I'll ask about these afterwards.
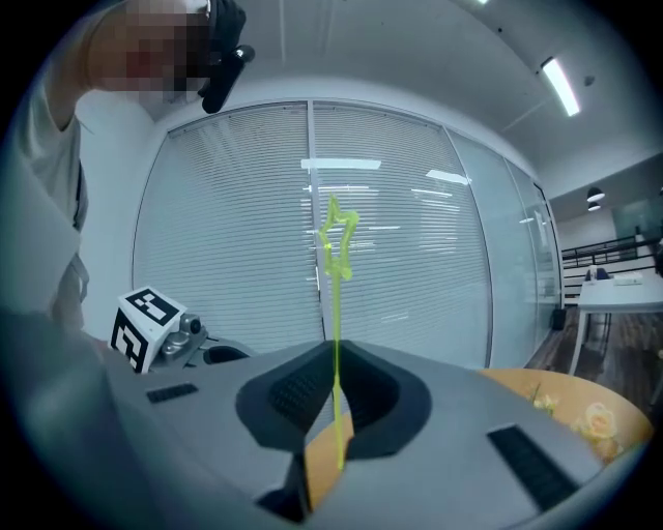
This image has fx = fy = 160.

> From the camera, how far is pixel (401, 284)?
Estimated at 70.6 cm.
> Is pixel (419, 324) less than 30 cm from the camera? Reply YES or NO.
NO.
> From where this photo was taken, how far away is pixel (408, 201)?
It's roughly 75.9 cm from the lens.
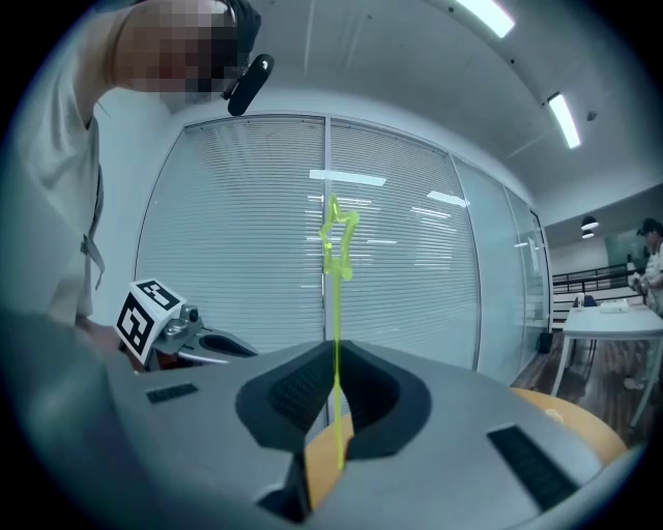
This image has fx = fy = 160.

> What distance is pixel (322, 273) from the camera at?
The camera is 70.3 cm from pixel (322, 273).
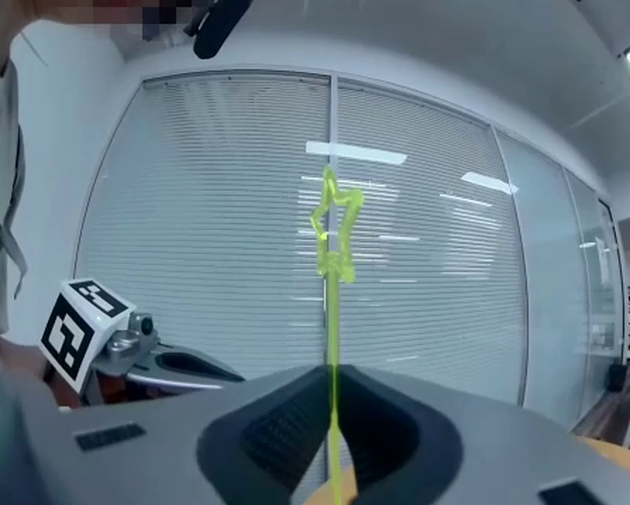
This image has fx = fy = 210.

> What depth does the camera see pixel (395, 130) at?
Pixel (395, 130) sits about 92.6 cm away.
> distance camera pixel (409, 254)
The depth is 81.2 cm.
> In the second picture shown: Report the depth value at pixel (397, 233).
About 81.3 cm from the camera.
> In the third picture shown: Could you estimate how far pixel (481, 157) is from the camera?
The camera is 97.9 cm from pixel (481, 157).
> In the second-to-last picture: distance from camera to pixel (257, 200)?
Around 68.8 cm.
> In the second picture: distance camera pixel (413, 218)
Maybe 84.9 cm.
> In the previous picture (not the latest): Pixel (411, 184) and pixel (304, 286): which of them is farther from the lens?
It would be pixel (411, 184).
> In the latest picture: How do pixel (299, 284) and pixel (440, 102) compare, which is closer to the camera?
Pixel (299, 284) is closer to the camera.
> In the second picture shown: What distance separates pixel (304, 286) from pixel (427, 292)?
It comes to 68.4 cm.
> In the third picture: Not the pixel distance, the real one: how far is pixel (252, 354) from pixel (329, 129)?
Roughly 95.6 cm in a straight line.
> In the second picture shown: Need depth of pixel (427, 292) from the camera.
Somewhere near 80.5 cm.
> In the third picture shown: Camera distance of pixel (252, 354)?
Close to 67.8 cm.
